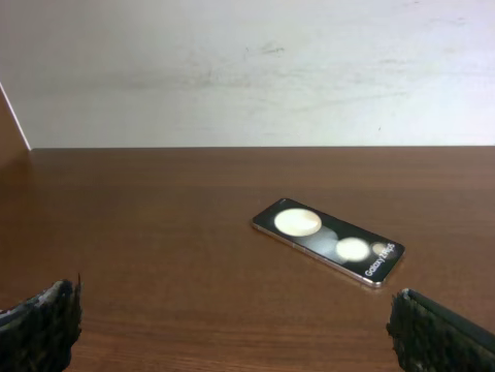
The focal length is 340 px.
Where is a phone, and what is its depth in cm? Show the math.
Position in the image: (350, 248)
Edge pixels: (260, 214), (393, 268)
Apparent size = √((393 − 260)² + (268 − 214)²) = 144 px
True size ≈ 16.6 cm
Depth = focal length × true size ÷ apparent size = 340 × 16.6 ÷ 144 = 39.2 cm
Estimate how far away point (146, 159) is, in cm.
62.5
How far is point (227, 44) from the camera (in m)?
0.55
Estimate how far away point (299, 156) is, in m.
0.58
